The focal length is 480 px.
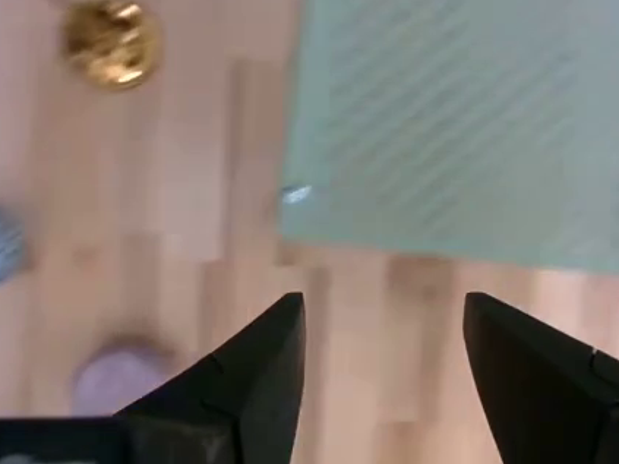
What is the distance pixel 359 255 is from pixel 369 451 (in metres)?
0.154

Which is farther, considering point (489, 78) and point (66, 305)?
point (66, 305)

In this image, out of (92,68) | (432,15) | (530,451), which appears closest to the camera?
(530,451)

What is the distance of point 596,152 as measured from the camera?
0.249 m

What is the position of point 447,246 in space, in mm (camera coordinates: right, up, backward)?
(73, -8, -248)

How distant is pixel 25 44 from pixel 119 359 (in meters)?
0.237

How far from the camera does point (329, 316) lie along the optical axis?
0.381m

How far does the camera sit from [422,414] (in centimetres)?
36.9

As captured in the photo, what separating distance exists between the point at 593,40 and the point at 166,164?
0.958 ft

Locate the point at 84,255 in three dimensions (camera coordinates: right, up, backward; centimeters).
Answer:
(-16.6, -1.8, -36.9)

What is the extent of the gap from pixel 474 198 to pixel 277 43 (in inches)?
8.11

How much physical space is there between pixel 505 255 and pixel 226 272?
0.212 metres

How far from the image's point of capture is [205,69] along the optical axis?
0.366m

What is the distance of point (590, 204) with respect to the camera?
251 mm

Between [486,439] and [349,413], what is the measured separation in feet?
0.384

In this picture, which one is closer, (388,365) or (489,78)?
(489,78)

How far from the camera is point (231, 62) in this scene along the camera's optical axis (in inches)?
14.42

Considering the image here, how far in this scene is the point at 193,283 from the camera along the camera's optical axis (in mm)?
375

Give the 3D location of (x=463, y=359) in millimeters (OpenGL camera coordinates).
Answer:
(129, -107, -389)

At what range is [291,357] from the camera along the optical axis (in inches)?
3.45

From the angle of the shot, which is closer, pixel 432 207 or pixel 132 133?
pixel 432 207

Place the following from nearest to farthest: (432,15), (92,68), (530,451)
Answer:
(530,451) < (432,15) < (92,68)

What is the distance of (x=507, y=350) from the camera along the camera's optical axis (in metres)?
0.082
